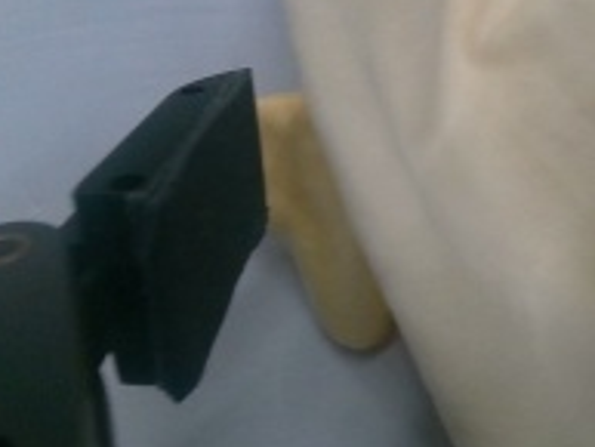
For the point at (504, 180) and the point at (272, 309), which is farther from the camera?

The point at (272, 309)

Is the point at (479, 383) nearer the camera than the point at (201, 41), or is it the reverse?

The point at (479, 383)

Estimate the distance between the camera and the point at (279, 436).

12.0 centimeters

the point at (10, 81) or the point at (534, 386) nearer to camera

The point at (534, 386)

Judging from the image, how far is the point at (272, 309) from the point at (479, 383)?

4.4 centimeters

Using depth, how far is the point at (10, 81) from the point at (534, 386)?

11.7 centimeters

